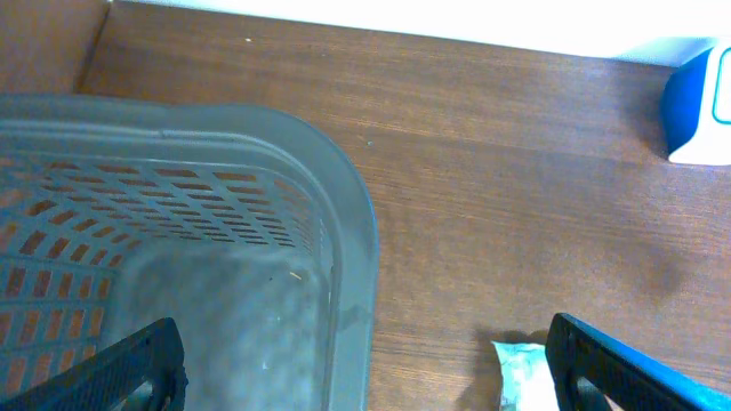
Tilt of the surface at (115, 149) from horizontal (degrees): 72
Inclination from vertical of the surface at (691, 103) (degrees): 10
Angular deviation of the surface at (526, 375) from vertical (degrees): 77
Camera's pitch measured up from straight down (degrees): 15
